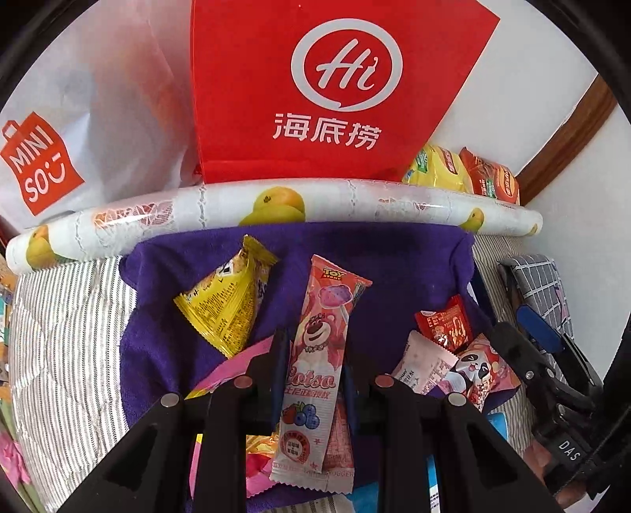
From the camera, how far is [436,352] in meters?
0.17

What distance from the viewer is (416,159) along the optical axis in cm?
26.2

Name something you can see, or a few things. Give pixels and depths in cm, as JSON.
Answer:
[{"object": "pink wrapper", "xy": [236, 362], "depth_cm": 14.1}, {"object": "long pink Lotso packet", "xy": [320, 362], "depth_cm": 9.1}, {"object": "purple cloth", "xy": [394, 269], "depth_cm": 23.3}, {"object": "yellow packet", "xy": [225, 304], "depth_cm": 14.7}]

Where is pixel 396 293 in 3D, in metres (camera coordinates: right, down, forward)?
(0.082, 0.018, 0.223)

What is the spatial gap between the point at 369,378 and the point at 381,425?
2.0 centimetres

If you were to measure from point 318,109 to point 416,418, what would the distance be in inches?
7.92

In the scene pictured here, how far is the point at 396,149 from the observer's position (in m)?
0.21

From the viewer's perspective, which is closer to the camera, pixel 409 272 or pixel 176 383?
pixel 176 383

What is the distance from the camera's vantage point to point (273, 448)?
11.4 cm

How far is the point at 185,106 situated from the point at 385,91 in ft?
0.59

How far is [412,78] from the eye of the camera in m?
0.13

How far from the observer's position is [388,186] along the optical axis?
20.7cm

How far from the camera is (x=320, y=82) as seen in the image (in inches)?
5.35

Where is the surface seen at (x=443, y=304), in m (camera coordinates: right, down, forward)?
(0.137, 0.032, 0.224)

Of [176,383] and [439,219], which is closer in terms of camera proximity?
[176,383]

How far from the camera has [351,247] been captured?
0.727ft

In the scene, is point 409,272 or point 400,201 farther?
point 409,272

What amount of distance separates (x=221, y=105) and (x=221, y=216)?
0.09 meters
